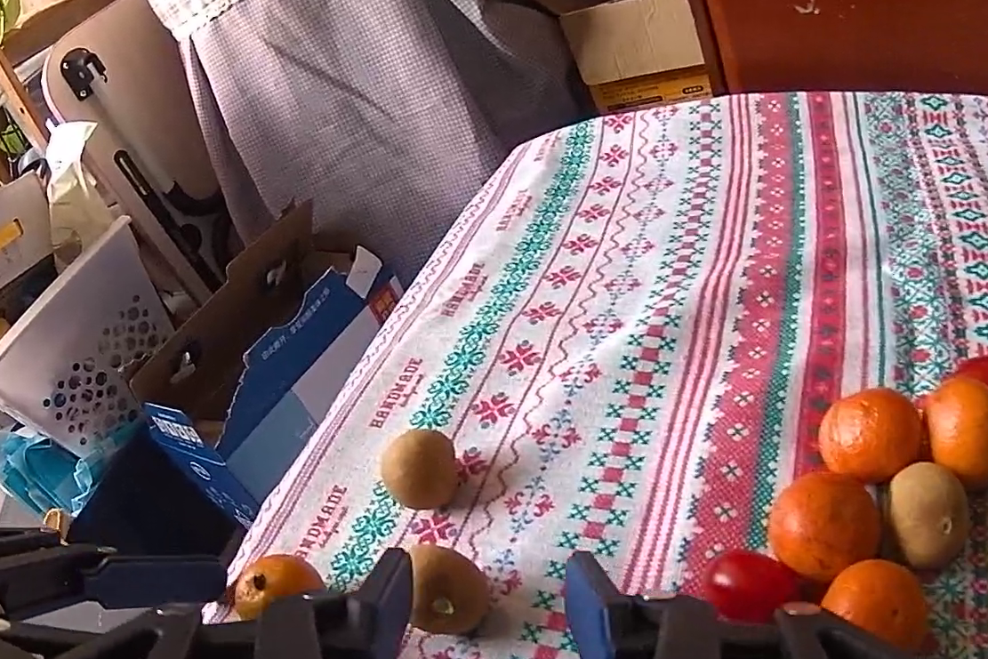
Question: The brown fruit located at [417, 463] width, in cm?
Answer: 2.8 centimetres

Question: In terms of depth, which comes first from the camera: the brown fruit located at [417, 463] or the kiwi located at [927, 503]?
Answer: The kiwi

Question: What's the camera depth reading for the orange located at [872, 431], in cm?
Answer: 16.2 centimetres

